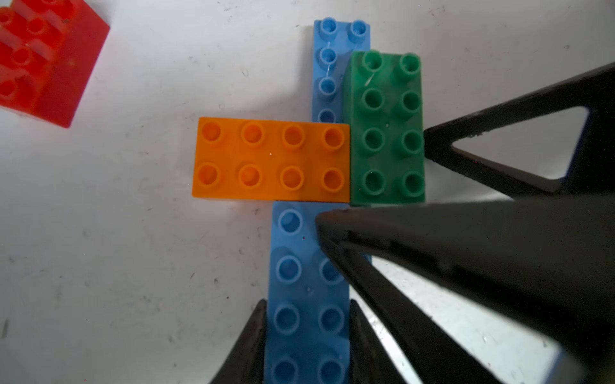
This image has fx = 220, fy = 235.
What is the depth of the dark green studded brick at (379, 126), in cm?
9.5
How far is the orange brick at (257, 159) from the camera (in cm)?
8.9
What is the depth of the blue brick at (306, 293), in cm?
8.5
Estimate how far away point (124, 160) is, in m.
0.122
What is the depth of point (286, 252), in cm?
8.4
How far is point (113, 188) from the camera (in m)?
0.120
